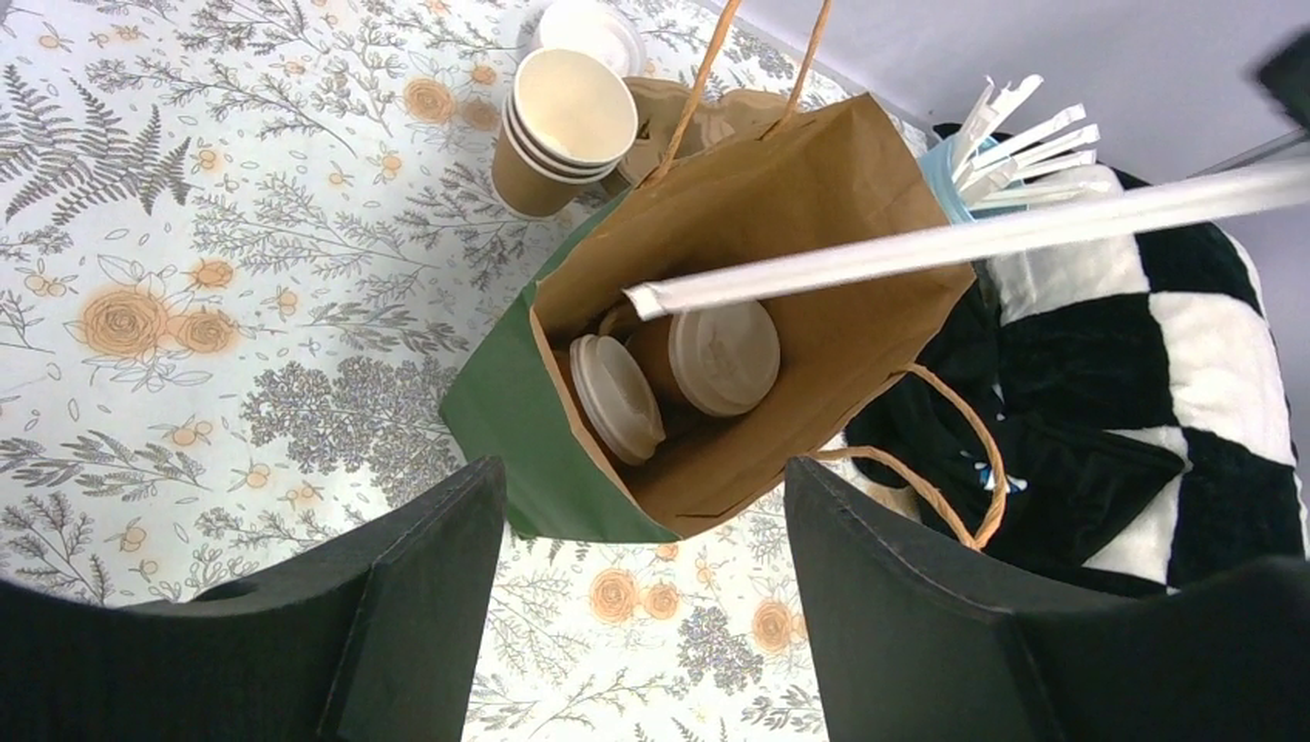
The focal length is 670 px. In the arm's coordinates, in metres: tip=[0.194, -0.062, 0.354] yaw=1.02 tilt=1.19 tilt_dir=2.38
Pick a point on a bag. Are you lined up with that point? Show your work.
Bag: pixel (802, 186)
Where the gripper would land, going straight down: (420, 525)
Error right in the picture ≈ 0.160 m
Error up in the picture ≈ 0.181 m
Picture right, in the arm's axes = (cos(yaw), sin(yaw)) = (cos(1.02), sin(1.02)) = (0.523, 0.852)
Picture up, in the arm's axes = (-sin(yaw), cos(yaw)) = (-0.852, 0.523)
Move = error right × picture right + error up × picture up = 0.160 × (0.523, 0.852) + 0.181 × (-0.852, 0.523) = (-0.071, 0.231) m
Target = tip + move = (0.194, -0.062) + (-0.071, 0.231) = (0.123, 0.169) m
Length of the move = √((-0.071)² + 0.231²) = 0.242 m
Lined up (within 0.02 m)? 0.242 ≥ 0.02, so no
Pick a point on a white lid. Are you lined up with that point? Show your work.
White lid: pixel (615, 394)
Where the gripper would land, going straight down: (420, 525)
Error right in the picture ≈ 0.090 m
Error up in the picture ≈ 0.074 m
Picture right, in the arm's axes = (cos(yaw), sin(yaw)) = (cos(1.02), sin(1.02)) = (0.523, 0.852)
Picture up, in the arm's axes = (-sin(yaw), cos(yaw)) = (-0.852, 0.523)
Move = error right × picture right + error up × picture up = 0.090 × (0.523, 0.852) + 0.074 × (-0.852, 0.523) = (-0.016, 0.115) m
Target = tip + move = (0.194, -0.062) + (-0.016, 0.115) = (0.178, 0.053) m
Length of the move = √((-0.016)² + 0.115²) = 0.116 m
Lined up (within 0.02 m)? 0.116 ≥ 0.02, so no
